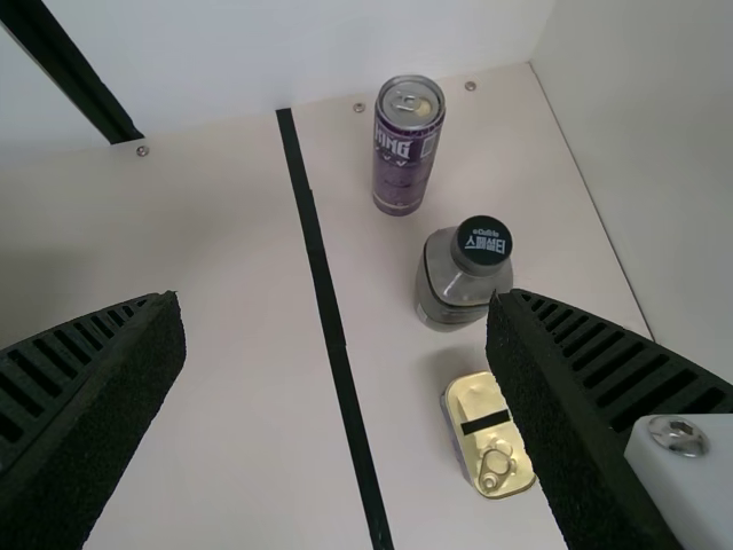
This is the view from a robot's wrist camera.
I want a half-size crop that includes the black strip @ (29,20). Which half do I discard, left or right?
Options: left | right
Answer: right
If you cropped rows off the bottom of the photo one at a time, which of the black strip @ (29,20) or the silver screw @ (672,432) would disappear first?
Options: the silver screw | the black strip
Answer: the silver screw
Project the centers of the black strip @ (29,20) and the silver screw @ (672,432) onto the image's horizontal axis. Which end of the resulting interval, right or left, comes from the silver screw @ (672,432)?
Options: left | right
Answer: right
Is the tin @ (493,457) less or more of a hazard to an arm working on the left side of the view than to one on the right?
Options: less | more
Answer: less
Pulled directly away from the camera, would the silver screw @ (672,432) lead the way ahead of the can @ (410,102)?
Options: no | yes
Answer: no
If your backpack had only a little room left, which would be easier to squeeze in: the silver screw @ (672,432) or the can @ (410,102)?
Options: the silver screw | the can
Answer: the silver screw
